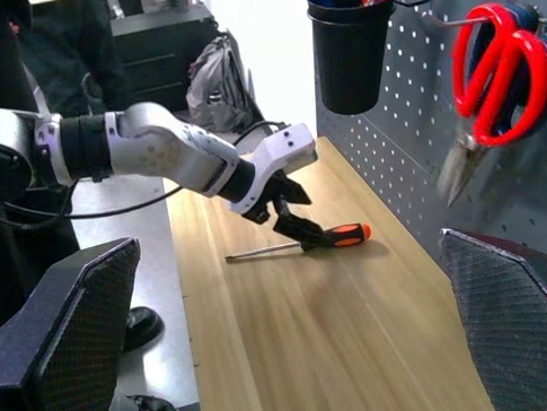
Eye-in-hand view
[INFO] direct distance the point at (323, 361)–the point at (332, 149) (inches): 16.2
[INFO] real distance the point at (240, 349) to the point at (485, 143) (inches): 11.3
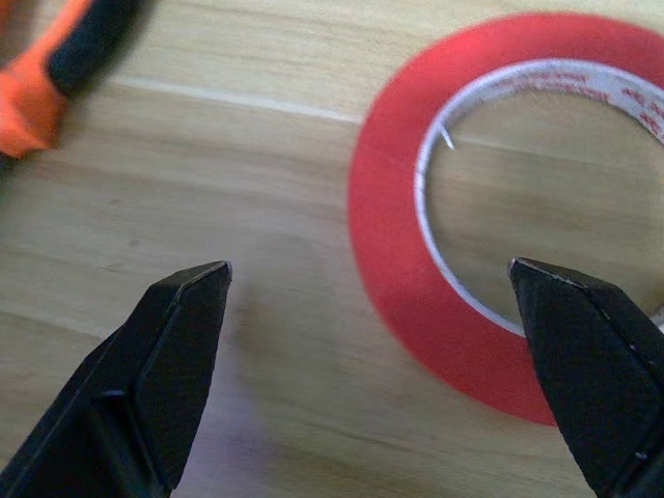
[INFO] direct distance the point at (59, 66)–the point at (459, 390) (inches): 5.8
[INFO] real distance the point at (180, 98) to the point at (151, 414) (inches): 4.1
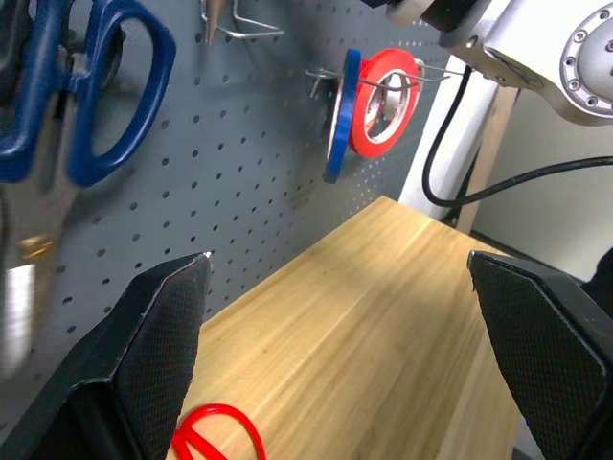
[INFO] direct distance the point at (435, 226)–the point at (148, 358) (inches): 23.1
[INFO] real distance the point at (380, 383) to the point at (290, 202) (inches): 7.9
